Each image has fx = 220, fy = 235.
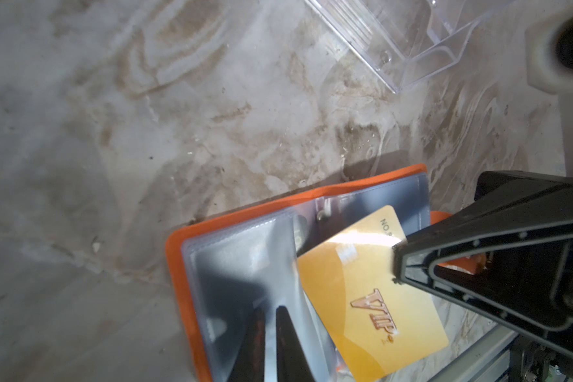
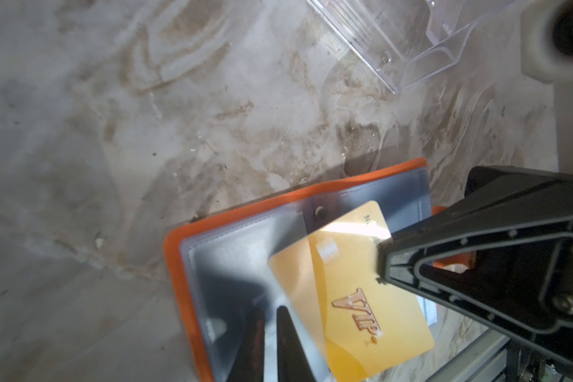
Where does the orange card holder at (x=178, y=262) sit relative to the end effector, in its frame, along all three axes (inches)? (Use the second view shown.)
1.4 in to the left; 1.0 in up; 0.3 in forward
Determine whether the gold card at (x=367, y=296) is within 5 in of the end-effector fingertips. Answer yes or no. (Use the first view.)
yes
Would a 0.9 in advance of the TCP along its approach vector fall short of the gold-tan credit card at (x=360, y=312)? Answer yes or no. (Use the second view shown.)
no
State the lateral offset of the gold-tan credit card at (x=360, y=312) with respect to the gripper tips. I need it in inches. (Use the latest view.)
1.8 in to the right
